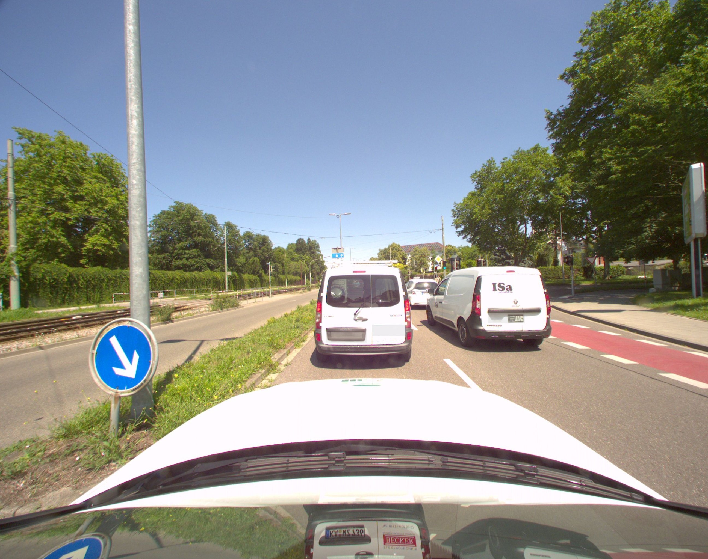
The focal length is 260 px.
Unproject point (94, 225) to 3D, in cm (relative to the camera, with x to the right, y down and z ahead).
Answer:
(-2567, -506, 2569)

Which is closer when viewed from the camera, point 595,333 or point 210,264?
point 595,333

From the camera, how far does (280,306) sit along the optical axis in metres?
16.2

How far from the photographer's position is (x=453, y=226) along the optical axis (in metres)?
40.8

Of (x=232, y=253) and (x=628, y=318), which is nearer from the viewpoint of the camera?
(x=628, y=318)

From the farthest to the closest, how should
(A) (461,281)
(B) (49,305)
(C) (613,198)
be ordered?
(B) (49,305) → (C) (613,198) → (A) (461,281)

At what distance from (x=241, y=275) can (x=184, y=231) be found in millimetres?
11319

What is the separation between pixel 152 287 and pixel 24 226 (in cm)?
970

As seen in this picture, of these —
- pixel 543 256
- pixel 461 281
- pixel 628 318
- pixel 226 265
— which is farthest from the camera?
pixel 543 256

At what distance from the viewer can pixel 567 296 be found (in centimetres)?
2009

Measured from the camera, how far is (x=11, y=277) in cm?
1619

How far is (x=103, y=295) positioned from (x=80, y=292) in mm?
1877

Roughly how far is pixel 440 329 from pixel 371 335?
4.16m

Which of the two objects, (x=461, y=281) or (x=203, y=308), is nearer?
(x=461, y=281)

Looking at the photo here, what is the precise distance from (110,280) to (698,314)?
115ft

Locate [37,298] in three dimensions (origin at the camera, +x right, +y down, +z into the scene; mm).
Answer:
(-21375, 1330, 17607)

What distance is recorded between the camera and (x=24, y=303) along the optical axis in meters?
17.0

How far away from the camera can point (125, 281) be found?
2424cm

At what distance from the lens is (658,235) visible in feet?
53.2

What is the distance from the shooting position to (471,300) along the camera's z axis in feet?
18.3

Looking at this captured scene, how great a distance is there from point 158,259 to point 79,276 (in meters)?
24.7

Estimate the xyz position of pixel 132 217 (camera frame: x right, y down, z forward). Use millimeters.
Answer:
(-21165, -5547, 24704)

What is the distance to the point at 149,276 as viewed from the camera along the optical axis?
27106mm
